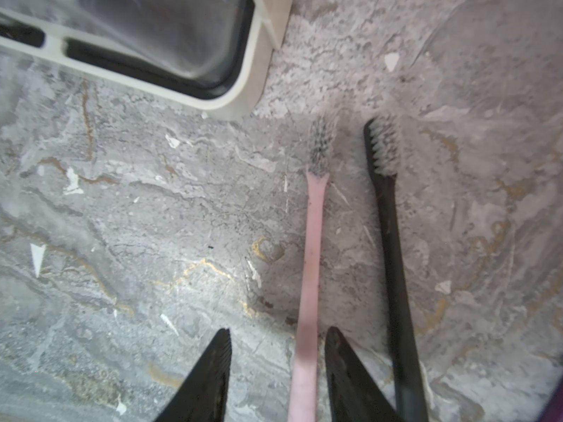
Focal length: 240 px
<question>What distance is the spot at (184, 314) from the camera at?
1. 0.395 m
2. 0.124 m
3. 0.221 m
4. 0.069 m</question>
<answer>2</answer>
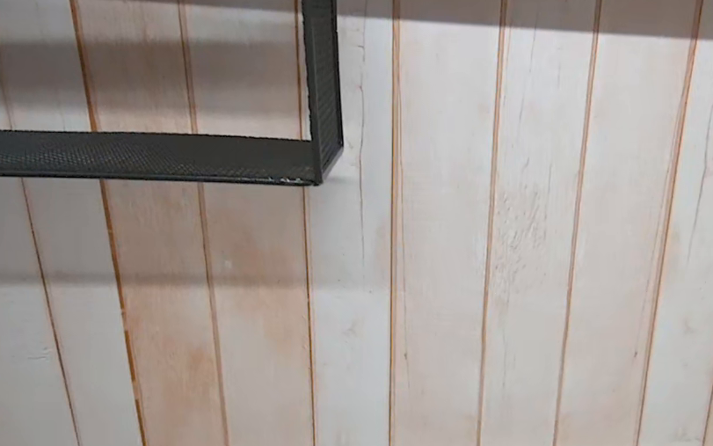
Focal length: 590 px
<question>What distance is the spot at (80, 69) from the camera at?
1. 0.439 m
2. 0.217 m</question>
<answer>1</answer>
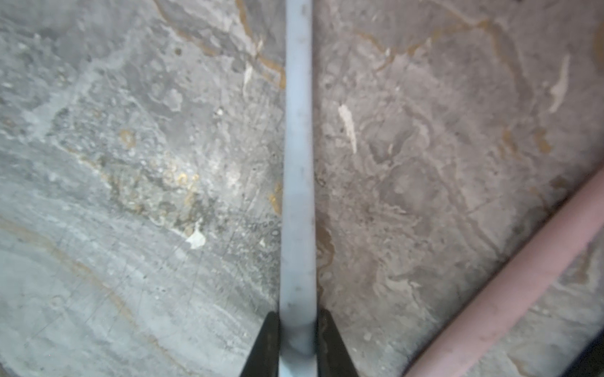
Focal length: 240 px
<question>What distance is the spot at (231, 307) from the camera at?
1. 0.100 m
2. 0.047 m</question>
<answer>1</answer>
